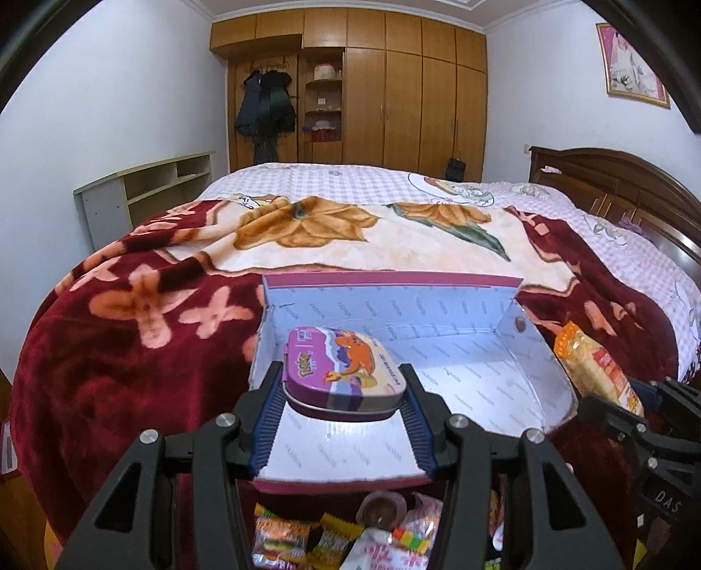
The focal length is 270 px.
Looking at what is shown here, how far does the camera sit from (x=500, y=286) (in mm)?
250

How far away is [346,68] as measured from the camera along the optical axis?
1953 mm

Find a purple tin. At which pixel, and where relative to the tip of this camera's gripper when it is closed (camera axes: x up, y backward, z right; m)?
(344,371), offset (0.007, 0.030, 0.003)

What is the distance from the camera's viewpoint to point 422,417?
0.08 m

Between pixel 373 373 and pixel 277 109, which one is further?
pixel 277 109

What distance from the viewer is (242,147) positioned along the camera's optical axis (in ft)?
9.38

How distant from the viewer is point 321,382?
9.2cm

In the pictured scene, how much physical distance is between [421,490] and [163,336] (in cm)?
31.8

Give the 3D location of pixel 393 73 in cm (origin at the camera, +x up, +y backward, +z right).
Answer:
(230.3, -197.5, 55.7)

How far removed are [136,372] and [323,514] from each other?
22.9cm

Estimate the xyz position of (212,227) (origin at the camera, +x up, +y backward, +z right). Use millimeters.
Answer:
(139, -462, -241)

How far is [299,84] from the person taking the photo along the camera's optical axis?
7.889 feet

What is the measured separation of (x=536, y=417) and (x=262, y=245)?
0.51 meters

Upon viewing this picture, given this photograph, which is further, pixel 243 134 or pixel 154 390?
pixel 243 134

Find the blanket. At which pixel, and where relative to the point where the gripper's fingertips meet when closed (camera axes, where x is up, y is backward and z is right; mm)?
(132, 351), offset (-26, -111, -241)

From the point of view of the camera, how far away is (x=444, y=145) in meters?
2.40

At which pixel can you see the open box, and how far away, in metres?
(460, 351), 0.278 metres

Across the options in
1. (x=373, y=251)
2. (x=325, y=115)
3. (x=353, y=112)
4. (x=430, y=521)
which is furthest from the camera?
(x=325, y=115)

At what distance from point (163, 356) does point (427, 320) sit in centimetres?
29.5

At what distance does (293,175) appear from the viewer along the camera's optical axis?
36.28 inches
